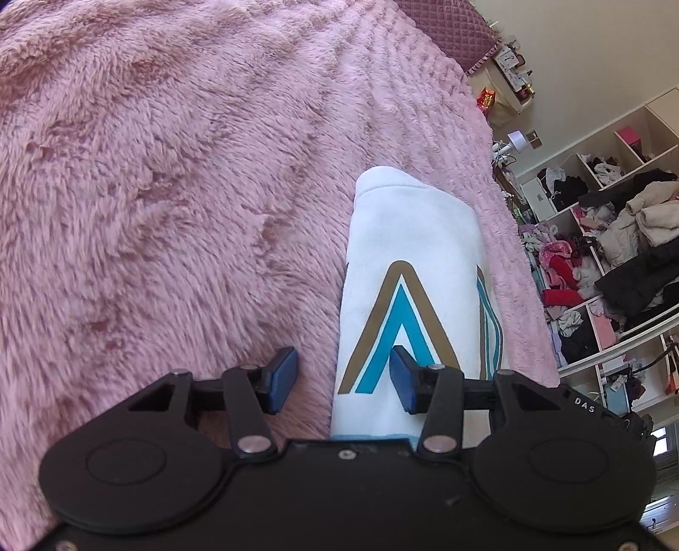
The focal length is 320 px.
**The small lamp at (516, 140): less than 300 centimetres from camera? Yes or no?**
Yes.

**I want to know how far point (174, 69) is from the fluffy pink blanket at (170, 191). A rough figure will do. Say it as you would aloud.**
Ten centimetres.

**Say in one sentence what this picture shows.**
A gripper is positioned at a folded white garment with a brown and teal pattern on a fluffy pink bed cover, with cluttered clothes shelves behind.

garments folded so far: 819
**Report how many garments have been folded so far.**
So far, 819 garments have been folded.

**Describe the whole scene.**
A black gripper with blue-tipped fingers is held over a bed covered with a fluffy pink blanket, where a folded white garment with brown and teal chevron stripes lies. In the background, a lamp stands near the bed and shelves are filled with clothes.

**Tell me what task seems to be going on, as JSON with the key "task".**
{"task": "folding or picking up a white garment on a bed"}

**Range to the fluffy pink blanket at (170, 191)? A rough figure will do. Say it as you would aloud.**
Thirteen centimetres.

